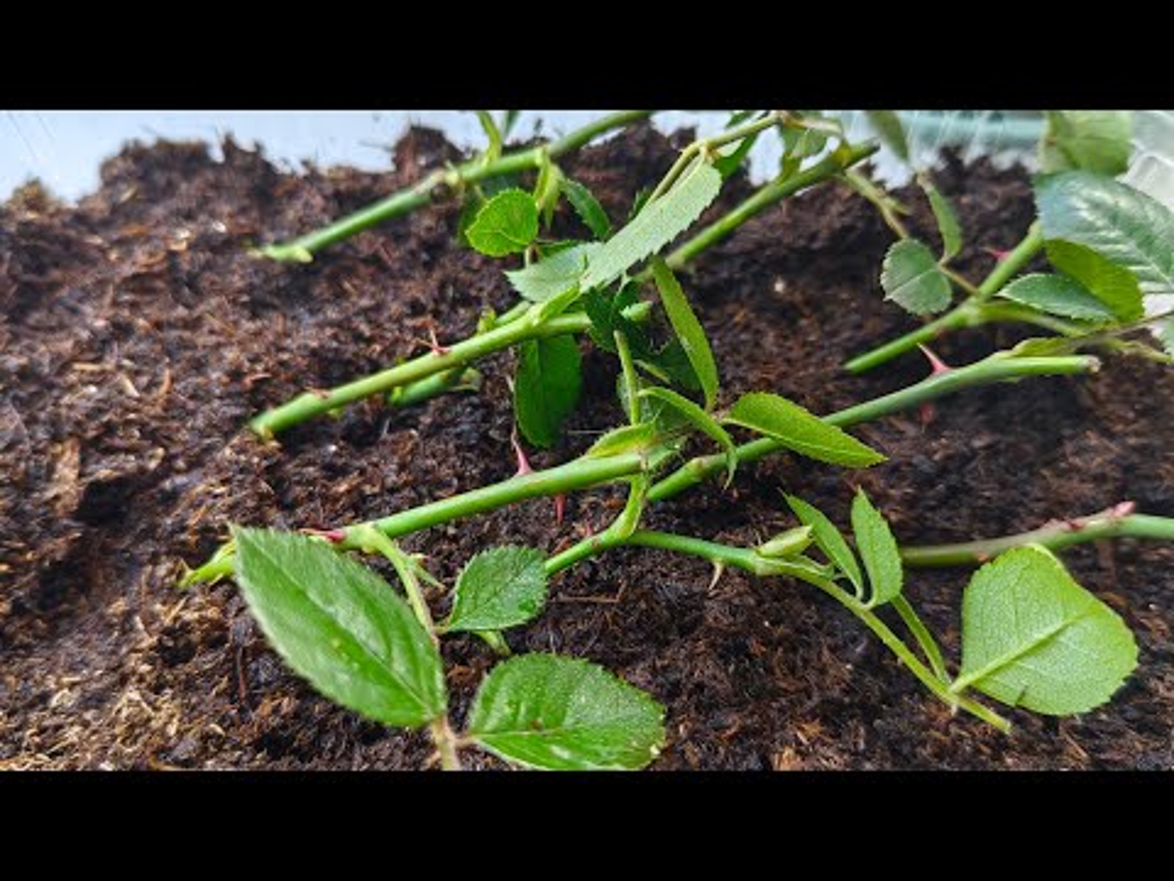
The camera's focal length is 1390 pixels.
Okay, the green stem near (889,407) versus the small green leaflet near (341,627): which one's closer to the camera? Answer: The small green leaflet.
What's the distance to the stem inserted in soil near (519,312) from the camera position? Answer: Around 11.1 inches.
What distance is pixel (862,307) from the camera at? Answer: Around 12.4 inches.
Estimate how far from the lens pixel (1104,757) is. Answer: Around 9.4 inches.
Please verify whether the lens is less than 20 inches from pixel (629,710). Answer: Yes.
